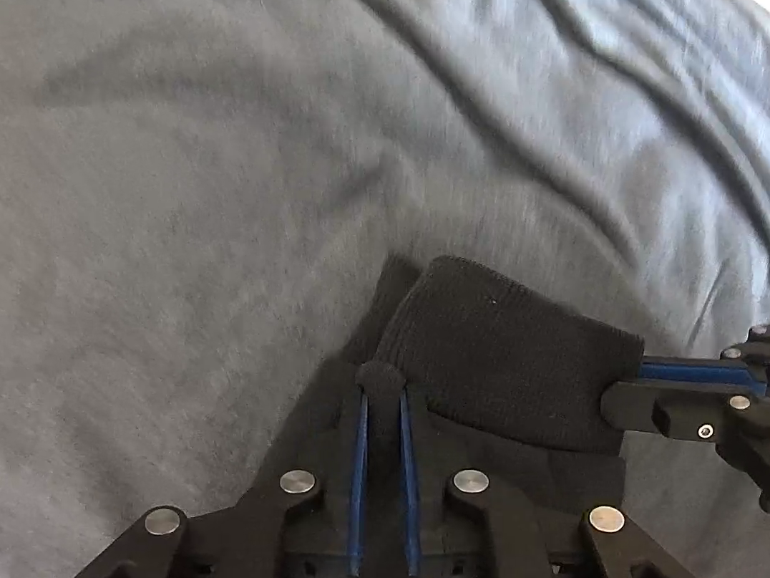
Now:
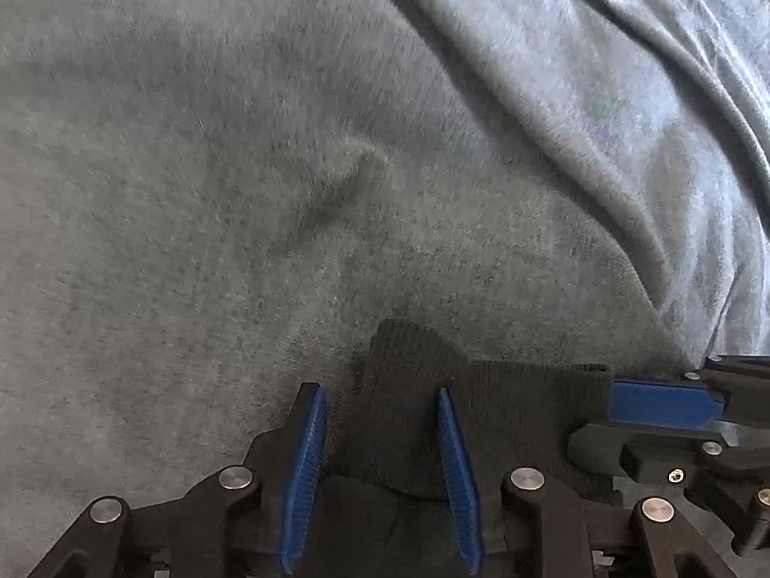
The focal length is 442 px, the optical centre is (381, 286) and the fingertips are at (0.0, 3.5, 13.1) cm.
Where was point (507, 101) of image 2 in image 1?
[498, 121]
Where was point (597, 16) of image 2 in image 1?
[587, 58]
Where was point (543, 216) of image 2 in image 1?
[527, 203]
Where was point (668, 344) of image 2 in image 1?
[649, 317]
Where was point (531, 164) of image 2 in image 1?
[517, 166]
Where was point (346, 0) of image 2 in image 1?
[376, 46]
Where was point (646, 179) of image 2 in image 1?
[620, 180]
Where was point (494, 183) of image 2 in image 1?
[487, 177]
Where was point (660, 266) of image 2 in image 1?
[633, 250]
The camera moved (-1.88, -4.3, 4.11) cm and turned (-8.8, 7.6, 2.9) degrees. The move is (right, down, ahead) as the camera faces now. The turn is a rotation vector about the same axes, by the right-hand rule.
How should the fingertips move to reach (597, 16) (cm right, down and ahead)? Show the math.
In image 1: (587, 58)
Lens distortion: too large to triangulate
Depth by eye ≈ 16.6 cm
Right of the camera ≈ 10.5 cm
Down from the camera ≈ -13.1 cm
From the fingertips = (right, down, depth) - fingertips = (10.5, -13.1, 16.6) - (0.0, 3.5, 13.1) = (10.5, -16.6, 3.5) cm
Would the fingertips close on that exact spot? no
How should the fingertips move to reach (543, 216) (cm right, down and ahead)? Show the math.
In image 1: (527, 203)
Lens distortion: small
Corrected for the turn = (527, 203) rotated by (8.8, -7.6, -2.9) degrees = (463, 128)
Shift in y = 128 - 216 = -88 px
Pixels from centre = 128 - 286 = -158 px
Depth = (focal length · move down - pixels from centre · move ahead) / shift = (442 · (-4.3) - (-158) · 4.11) / (-88) = (-1900.6 - (-649.38)) / (-88) = -1251.22 / (-88) = 14.2 cm
Right of the camera ≈ 5.5 cm
Down from the camera ≈ -2.4 cm
From the fingertips = (right, down, depth) - fingertips = (5.5, -2.4, 14.2) - (0.0, 3.5, 13.1) = (5.5, -5.9, 1.1) cm
Would the fingertips close on that exact spot? no
